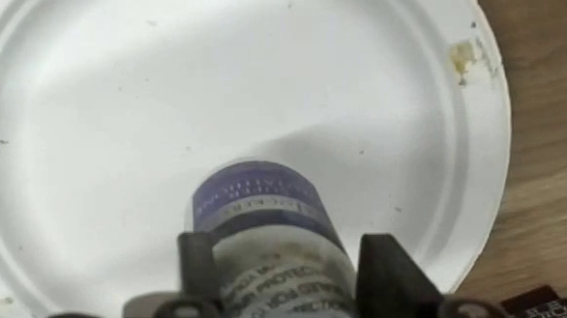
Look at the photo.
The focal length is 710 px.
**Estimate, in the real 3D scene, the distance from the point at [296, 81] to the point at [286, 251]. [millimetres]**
107 millimetres

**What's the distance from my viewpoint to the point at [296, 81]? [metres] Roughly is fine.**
0.27 metres

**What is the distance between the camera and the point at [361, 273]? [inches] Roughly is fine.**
7 inches

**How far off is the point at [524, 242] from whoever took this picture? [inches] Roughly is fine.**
12 inches

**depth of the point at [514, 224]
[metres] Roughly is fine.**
0.30 metres

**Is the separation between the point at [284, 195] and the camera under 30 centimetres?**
yes

